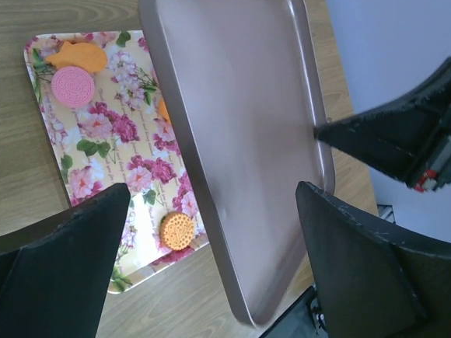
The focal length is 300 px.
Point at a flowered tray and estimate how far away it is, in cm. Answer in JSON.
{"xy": [109, 141], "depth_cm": 36.1}
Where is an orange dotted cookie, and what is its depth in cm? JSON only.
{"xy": [176, 233], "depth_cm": 39.2}
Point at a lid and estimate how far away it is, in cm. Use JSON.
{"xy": [226, 31], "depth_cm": 19.1}
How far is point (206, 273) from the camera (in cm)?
43.3
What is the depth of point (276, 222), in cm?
22.2
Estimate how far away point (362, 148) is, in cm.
26.7
